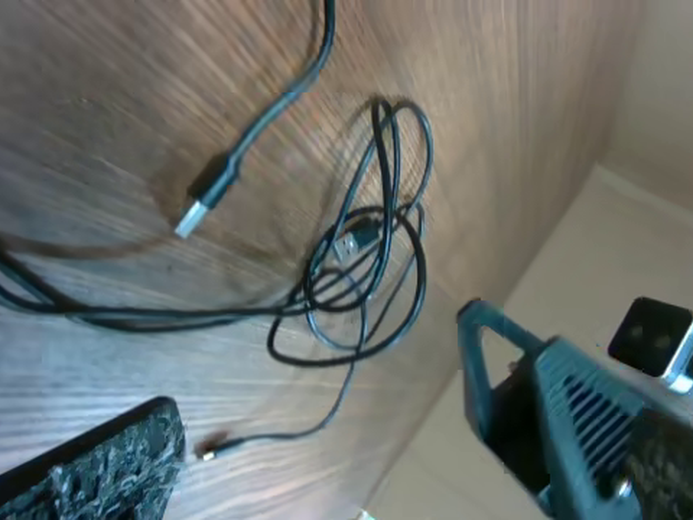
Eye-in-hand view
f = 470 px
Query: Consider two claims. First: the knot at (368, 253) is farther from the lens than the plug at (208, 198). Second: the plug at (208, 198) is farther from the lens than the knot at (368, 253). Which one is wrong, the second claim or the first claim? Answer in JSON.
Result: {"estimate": "the second claim"}
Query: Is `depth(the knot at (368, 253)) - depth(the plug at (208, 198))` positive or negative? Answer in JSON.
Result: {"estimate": "positive"}
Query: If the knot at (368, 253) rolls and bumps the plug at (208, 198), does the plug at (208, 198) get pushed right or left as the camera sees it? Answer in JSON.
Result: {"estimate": "left"}
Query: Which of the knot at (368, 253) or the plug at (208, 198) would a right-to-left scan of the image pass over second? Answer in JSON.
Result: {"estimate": "the plug"}
